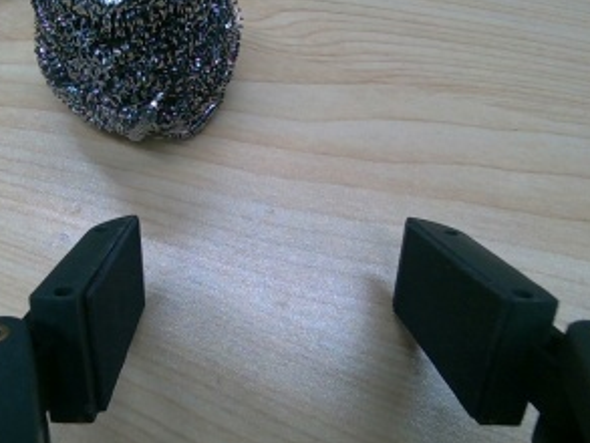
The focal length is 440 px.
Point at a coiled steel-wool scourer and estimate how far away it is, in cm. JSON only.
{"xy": [135, 49], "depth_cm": 10.0}
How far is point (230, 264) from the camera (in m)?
0.114
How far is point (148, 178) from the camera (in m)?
0.126
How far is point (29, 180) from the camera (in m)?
0.126
